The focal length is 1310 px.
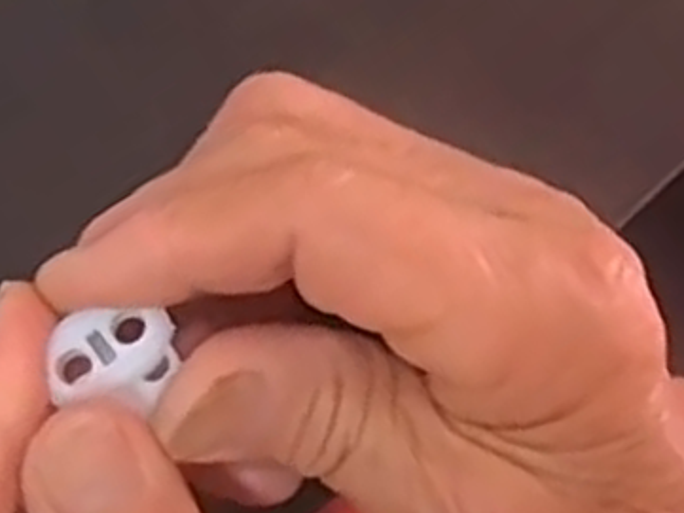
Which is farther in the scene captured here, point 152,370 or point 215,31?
point 215,31

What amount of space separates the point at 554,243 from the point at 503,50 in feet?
0.357

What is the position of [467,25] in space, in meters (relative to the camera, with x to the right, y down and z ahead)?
(0.028, -0.051, 0.290)

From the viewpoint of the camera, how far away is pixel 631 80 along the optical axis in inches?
11.35

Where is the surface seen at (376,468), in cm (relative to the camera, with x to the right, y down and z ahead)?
(0.5, 3.2, 20.0)

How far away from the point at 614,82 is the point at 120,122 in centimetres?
10.8

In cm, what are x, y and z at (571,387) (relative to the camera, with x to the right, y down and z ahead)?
(3.2, 1.8, 18.6)

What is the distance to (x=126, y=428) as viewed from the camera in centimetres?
19.1

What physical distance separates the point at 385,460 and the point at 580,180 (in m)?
0.103

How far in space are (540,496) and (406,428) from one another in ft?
0.071

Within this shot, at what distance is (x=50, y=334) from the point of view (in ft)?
0.656

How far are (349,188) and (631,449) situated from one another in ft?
0.180

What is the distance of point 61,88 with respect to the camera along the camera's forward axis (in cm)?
28.2

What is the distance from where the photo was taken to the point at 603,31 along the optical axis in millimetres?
292

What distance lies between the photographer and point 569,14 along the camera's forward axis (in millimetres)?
292

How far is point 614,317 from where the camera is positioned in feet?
0.609

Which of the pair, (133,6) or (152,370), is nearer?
(152,370)

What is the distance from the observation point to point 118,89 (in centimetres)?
28.3

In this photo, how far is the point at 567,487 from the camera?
0.193 m

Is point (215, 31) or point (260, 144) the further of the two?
point (215, 31)

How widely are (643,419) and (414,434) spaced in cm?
3.3
